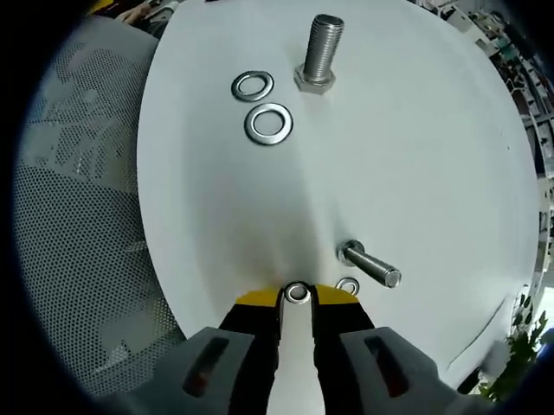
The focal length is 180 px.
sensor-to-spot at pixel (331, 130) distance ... 13 cm
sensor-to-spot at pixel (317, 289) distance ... 10 cm
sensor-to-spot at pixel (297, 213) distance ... 13 cm
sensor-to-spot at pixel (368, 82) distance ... 13 cm
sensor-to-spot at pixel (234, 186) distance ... 13 cm
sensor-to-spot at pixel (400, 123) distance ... 13 cm
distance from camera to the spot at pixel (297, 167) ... 13 cm
